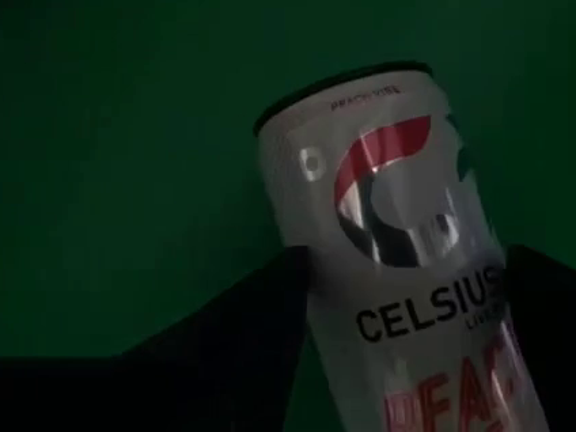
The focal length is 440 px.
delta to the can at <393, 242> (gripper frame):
2 mm to the left, 11 mm up and 9 mm back
